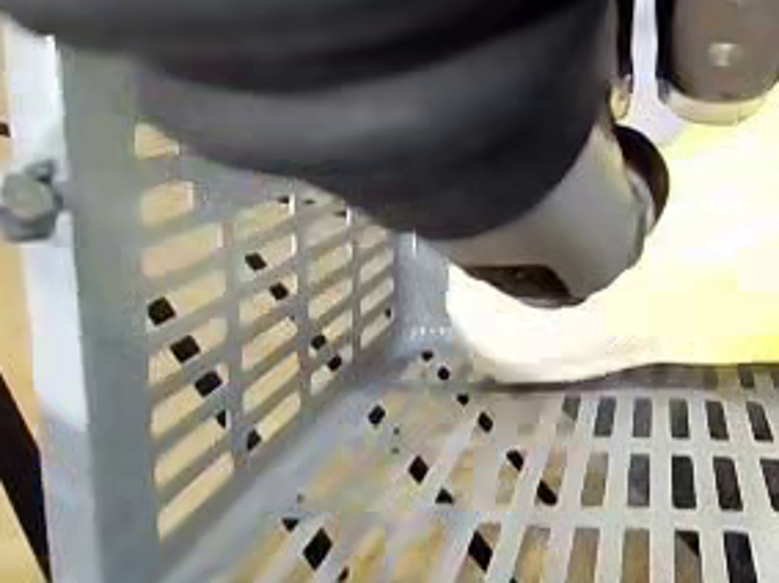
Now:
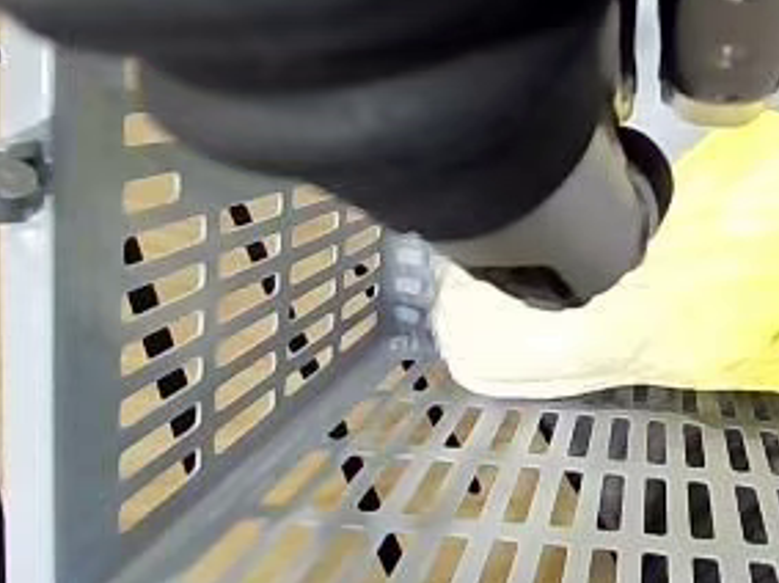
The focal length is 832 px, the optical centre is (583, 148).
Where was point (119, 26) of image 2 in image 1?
on the gripper
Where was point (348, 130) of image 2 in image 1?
on the gripper
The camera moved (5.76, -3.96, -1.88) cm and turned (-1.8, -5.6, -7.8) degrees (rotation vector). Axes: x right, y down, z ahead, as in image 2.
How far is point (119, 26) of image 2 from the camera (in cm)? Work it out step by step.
Match in image 1: it moves with the camera, so can't triangulate
Depth by eye ≈ 5.5 cm
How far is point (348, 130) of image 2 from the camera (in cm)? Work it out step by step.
Match in image 1: it moves with the camera, so can't triangulate
Depth by eye ≈ 6.2 cm
